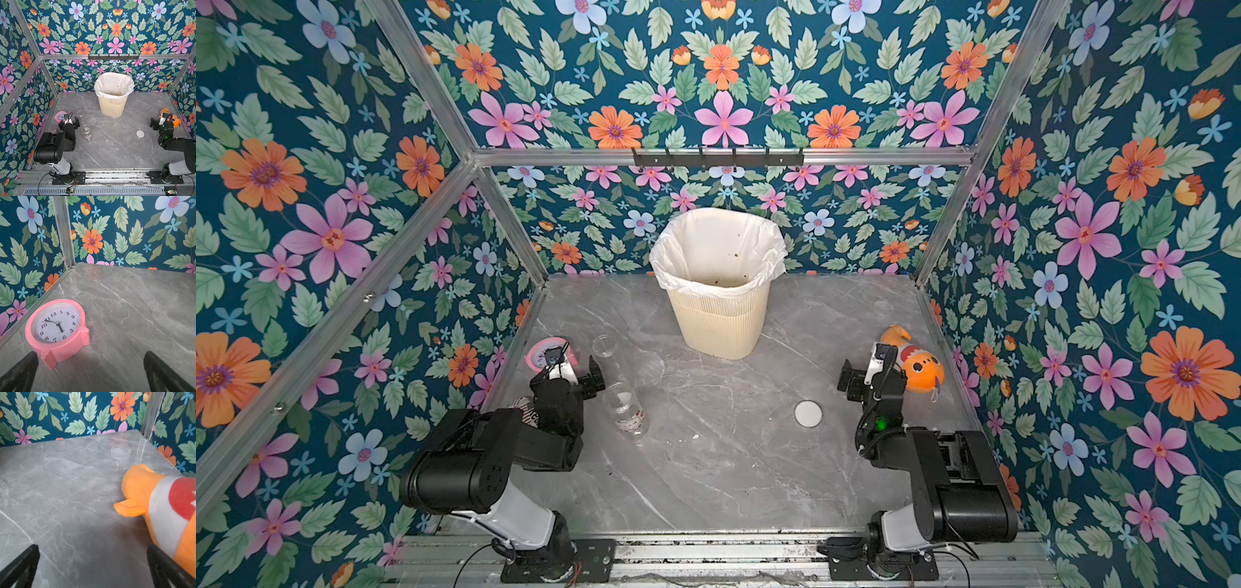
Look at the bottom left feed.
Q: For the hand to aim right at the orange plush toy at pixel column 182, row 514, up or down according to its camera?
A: up
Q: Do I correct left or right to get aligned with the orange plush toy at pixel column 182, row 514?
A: right
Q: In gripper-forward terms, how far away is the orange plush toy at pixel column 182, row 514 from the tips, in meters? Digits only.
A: 0.022
